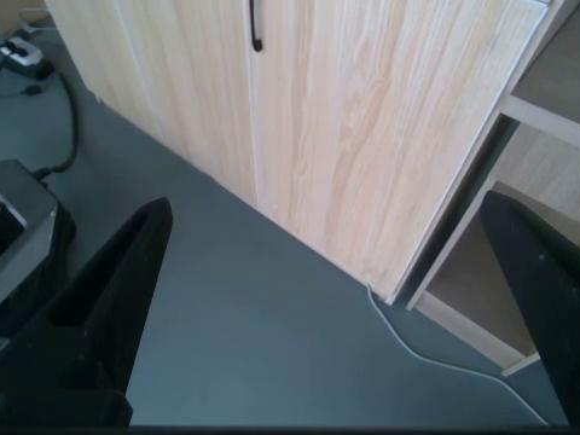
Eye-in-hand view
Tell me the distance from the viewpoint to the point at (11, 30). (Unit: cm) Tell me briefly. The depth of the point at (11, 30) is 157.6 centimetres.
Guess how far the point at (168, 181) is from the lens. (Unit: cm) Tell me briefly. The camera is separated from the point at (168, 181) by 129.3 centimetres.
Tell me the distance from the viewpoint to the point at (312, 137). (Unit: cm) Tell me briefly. The range from the camera to the point at (312, 137) is 79.0 centimetres.
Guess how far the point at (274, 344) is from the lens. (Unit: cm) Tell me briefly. The depth of the point at (274, 344) is 100.0 centimetres.
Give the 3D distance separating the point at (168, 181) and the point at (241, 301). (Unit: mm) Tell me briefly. Measured in 3D, the distance from the point at (168, 181) to the point at (241, 301) is 489 millimetres.
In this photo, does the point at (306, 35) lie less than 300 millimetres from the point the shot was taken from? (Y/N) N.
